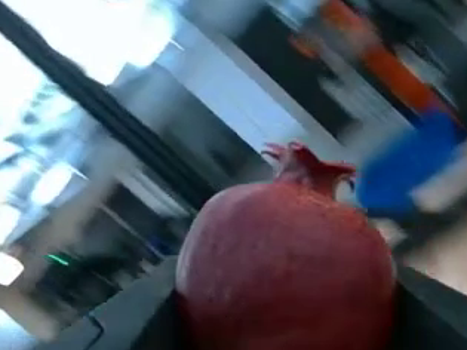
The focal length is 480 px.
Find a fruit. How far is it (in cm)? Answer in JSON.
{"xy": [286, 281], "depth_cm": 7.9}
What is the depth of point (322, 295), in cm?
7.9
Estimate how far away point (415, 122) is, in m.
2.52
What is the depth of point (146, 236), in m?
4.83
